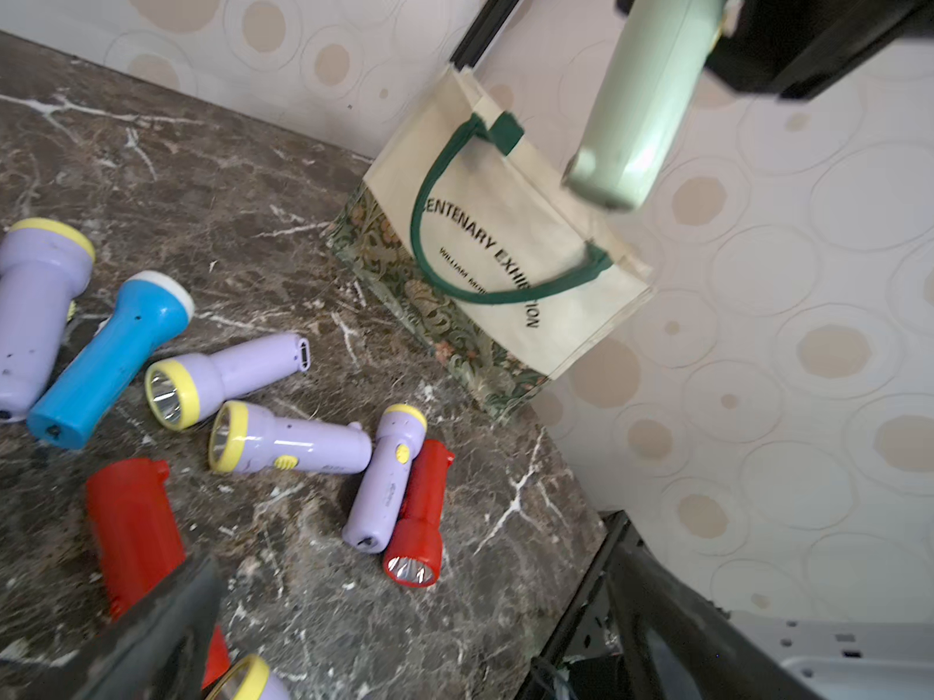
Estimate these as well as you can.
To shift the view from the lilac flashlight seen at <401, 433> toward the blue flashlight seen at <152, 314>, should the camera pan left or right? Left
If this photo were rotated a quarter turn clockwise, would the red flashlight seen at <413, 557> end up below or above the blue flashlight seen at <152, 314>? Below
